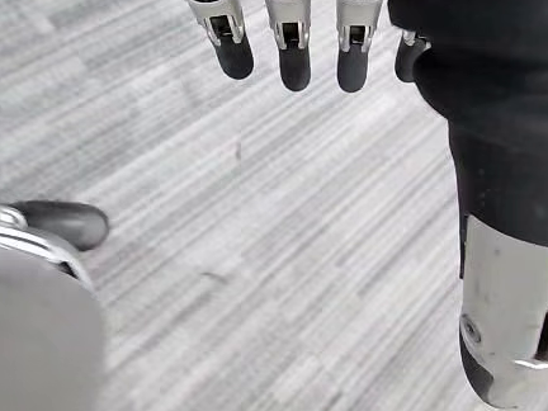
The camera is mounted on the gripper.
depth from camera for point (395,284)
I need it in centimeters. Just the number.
67.6

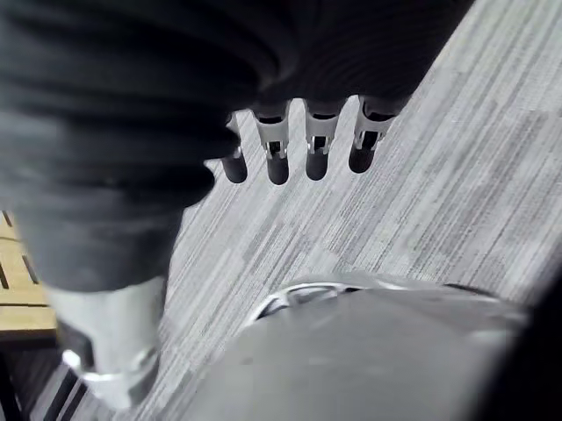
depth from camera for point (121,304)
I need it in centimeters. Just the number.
6.7

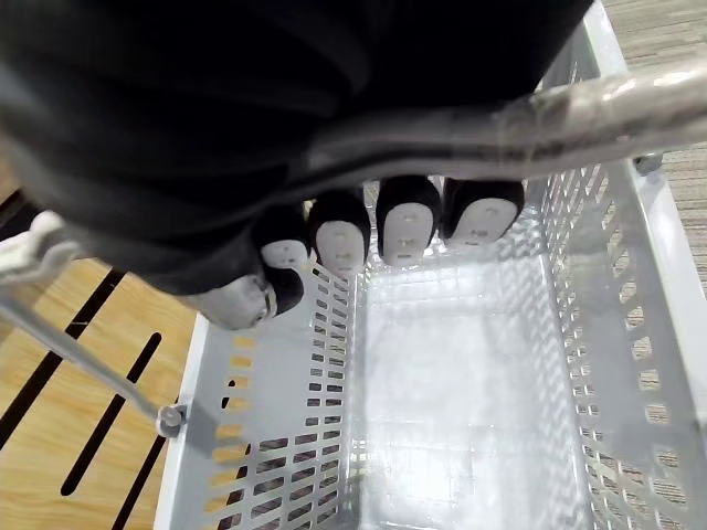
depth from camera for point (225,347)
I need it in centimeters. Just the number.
23.2

